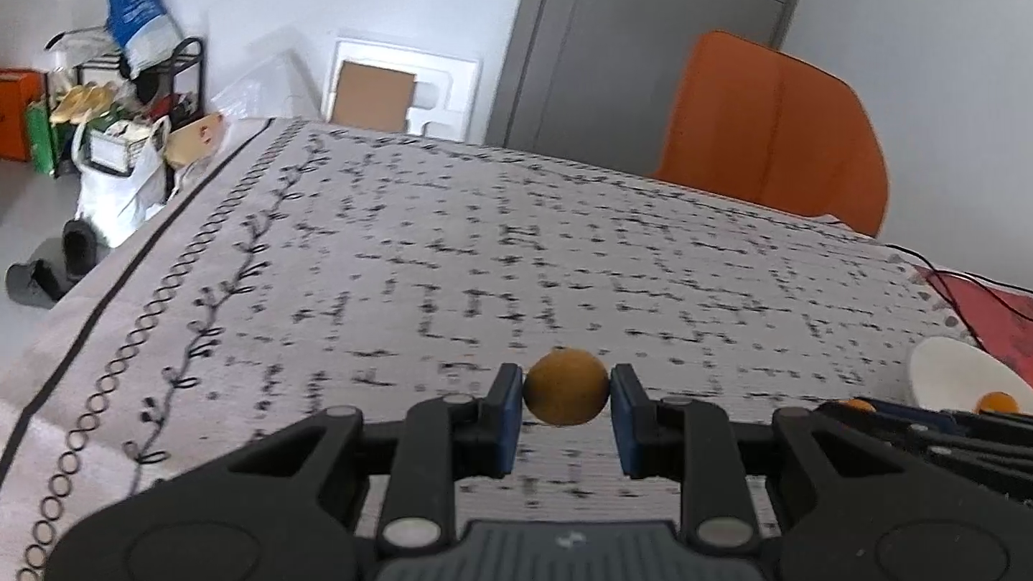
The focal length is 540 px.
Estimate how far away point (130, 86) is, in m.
1.204
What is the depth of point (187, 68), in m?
1.319
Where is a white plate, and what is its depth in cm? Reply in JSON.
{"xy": [951, 374], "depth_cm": 32.0}
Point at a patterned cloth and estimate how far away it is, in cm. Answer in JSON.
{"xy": [377, 273], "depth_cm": 27.9}
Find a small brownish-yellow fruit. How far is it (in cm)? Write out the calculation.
Position in the image: (568, 384)
Edge pixels: (566, 349), (566, 425)
Span in the image = 425 - 349 = 76 px
Physical span ≈ 2.2 cm
Distance from the camera = focal length * physical span / span in the image = 540 * 2.2 / 76 = 15.6 cm
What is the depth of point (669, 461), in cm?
9.8
